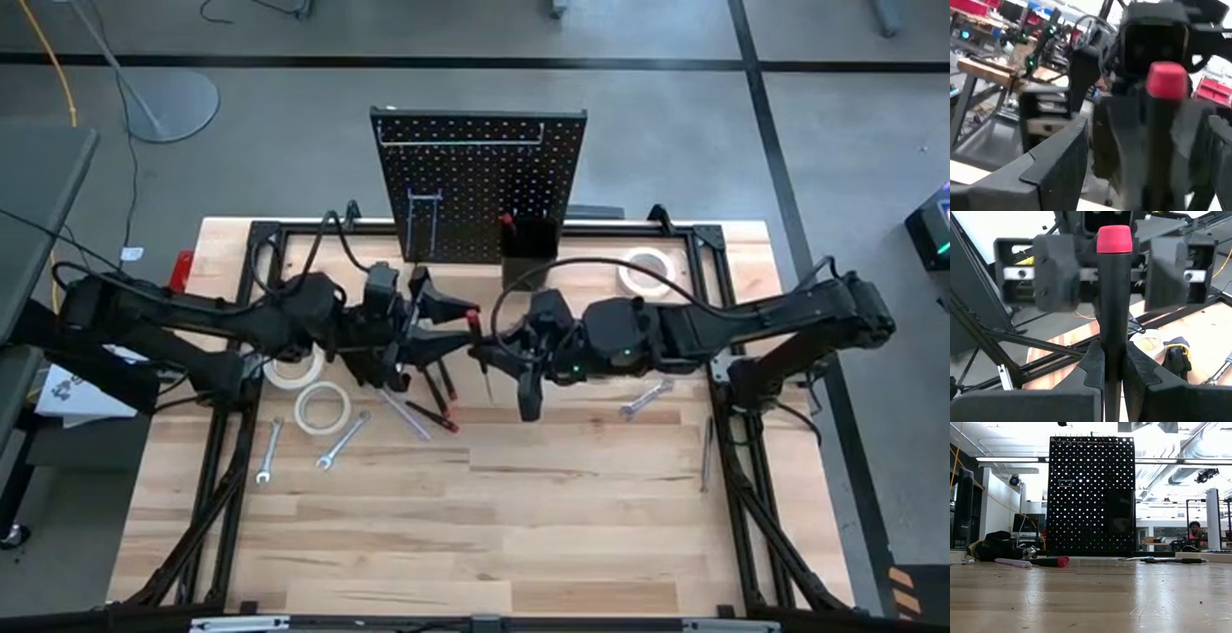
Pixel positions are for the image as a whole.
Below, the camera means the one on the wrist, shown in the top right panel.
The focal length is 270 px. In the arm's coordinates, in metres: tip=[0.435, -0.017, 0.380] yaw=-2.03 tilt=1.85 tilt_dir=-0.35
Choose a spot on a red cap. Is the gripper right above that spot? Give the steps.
Red cap: at (1168, 82)
Where the gripper would land: (1148, 131)
Error right in the picture ≈ -0.002 m
Error up in the picture ≈ -0.010 m, ignoring height (the point only appears above the landing spot because of the viewpoint)
Picture right, in the arm's axes = (cos(yaw), sin(yaw)) = (cos(-2.03), sin(-2.03)) = (-0.443, -0.896)
Picture up, in the arm's axes = (-sin(yaw), cos(yaw)) = (0.896, -0.443)
Move = error right * picture right + error up * picture up = -0.002 * (-0.443, -0.896) + (-0.010) * (0.896, -0.443) = (-0.008, 0.006) m
Target = tip + move = (0.435, -0.017) + (-0.008, 0.006) = (0.427, -0.011) m
Distance to move = sqrt((-0.008)^2 + 0.006^2) = 0.010 m
Lined up (within 0.02 m)? 0.010 < 0.02, so yes
